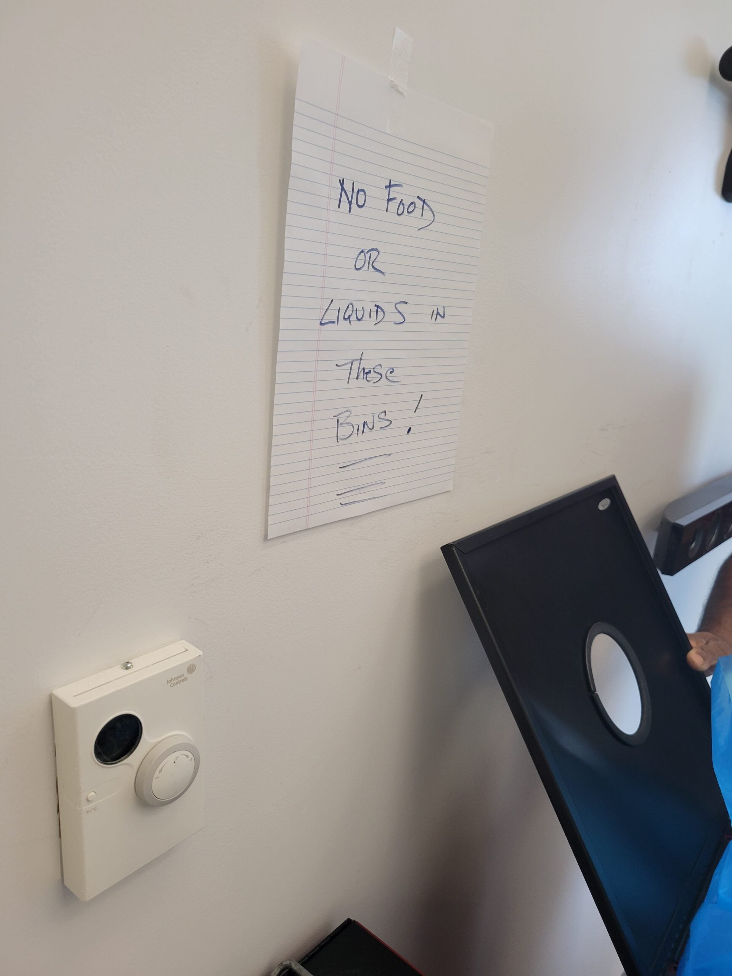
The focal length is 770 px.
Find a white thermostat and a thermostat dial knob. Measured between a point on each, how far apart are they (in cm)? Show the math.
White thermostat: at (128, 764), depth ≈ 42.6 cm
Thermostat dial knob: at (167, 770), depth ≈ 43.7 cm
Offset across the image ≈ 2.0 cm
Depth offset = 43.7 - 42.6 = 1.1 cm
Total distance = sqrt(offset across the image^2 + depth offset^2) = sqrt(2.0^2 + 1.1^2) = 2.3 cm
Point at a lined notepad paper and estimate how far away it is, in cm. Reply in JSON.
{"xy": [374, 293], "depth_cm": 49.6}
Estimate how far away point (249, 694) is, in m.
0.51
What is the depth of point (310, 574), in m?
0.52
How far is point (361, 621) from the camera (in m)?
0.57
